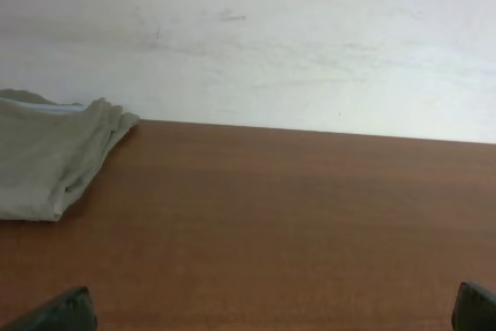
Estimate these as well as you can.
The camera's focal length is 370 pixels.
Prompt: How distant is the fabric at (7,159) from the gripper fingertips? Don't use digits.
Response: seventeen inches

